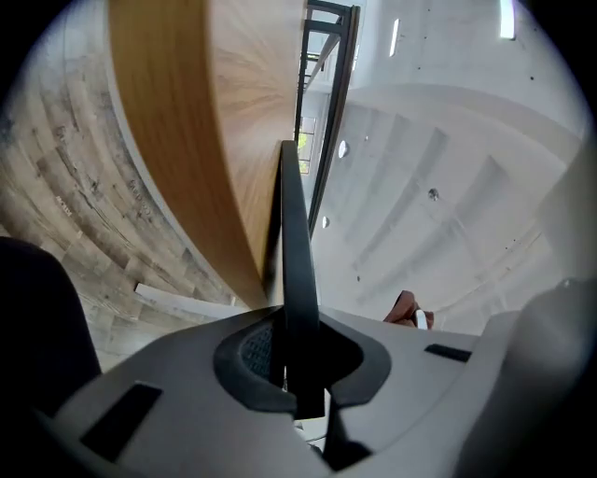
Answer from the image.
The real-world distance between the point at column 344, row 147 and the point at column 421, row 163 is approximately 2.69 metres.
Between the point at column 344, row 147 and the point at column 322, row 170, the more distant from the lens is the point at column 344, row 147.
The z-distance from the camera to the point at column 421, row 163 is 2.52 metres.
